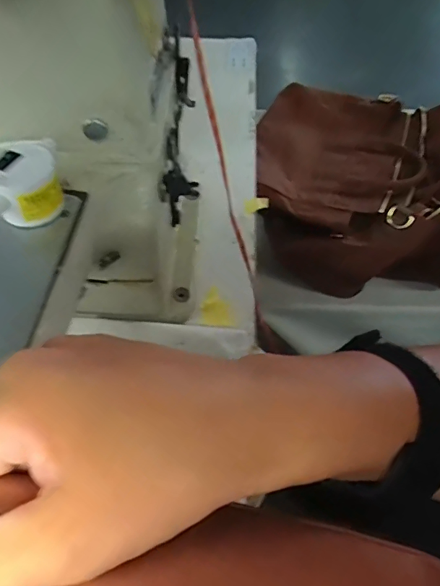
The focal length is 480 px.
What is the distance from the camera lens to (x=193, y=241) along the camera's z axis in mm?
450

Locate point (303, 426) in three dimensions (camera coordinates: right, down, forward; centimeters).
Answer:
(3.1, 4.9, 18.4)

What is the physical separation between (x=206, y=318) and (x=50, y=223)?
18.2 centimetres

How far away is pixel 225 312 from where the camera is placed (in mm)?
428

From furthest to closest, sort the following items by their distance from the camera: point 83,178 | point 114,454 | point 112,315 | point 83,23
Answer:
point 112,315
point 83,178
point 83,23
point 114,454

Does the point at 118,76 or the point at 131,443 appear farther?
the point at 118,76

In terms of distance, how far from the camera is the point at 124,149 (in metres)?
0.287

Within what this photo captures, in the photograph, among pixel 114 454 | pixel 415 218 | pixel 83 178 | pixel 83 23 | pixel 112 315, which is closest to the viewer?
pixel 114 454

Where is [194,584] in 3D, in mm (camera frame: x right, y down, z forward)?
(-9, 101, 174)

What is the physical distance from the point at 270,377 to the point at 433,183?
549mm

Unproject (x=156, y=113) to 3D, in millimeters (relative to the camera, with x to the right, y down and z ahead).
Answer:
(-42, -120, 313)

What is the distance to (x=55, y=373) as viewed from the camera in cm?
15.8

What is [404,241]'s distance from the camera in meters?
0.575

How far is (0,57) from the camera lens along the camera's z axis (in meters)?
0.243

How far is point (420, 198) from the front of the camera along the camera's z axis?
675 mm

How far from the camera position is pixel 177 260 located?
43.0cm

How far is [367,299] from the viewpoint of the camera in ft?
2.182

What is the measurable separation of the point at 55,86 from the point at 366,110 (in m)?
0.604

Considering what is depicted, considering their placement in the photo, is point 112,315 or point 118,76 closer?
point 118,76

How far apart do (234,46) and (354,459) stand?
0.597 m

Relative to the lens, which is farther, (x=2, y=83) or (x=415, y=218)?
(x=415, y=218)

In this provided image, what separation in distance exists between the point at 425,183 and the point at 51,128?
1.723 feet

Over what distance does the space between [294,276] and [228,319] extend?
273mm
